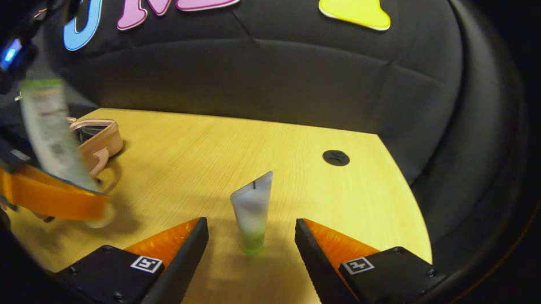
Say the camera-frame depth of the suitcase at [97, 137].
I'd say 22.8 centimetres.
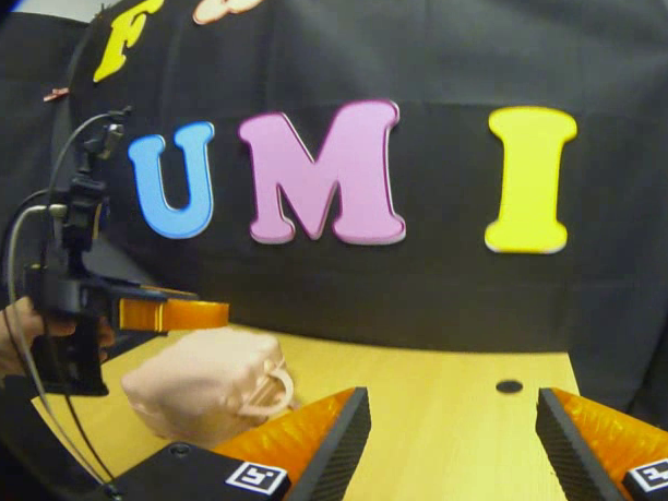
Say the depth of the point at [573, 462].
I'd say 7.1 centimetres.
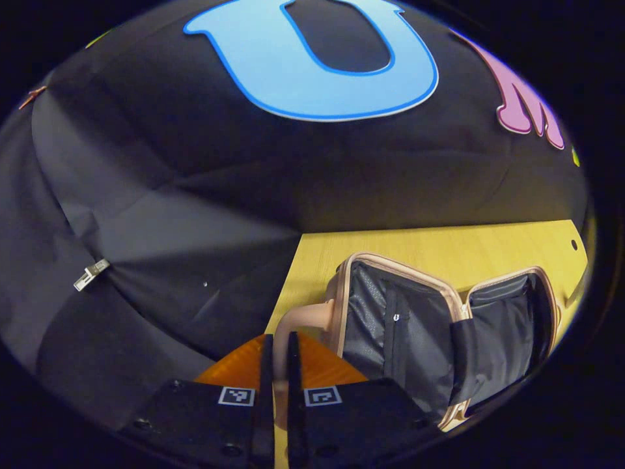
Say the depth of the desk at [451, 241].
I'd say 38.3 centimetres.
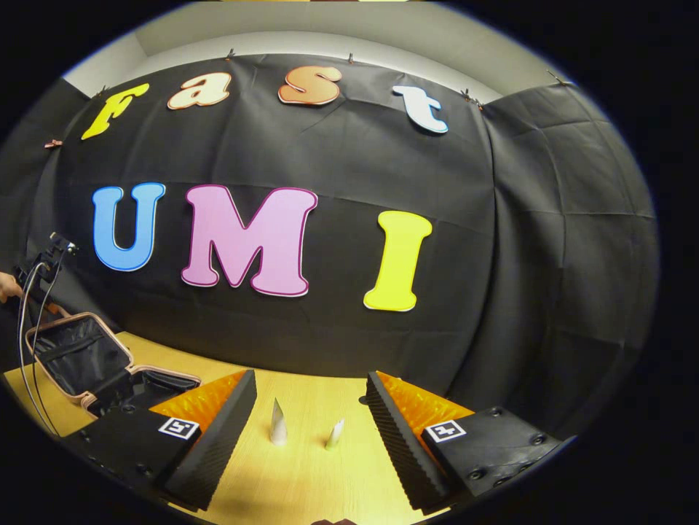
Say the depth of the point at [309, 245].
I'd say 58.1 centimetres.
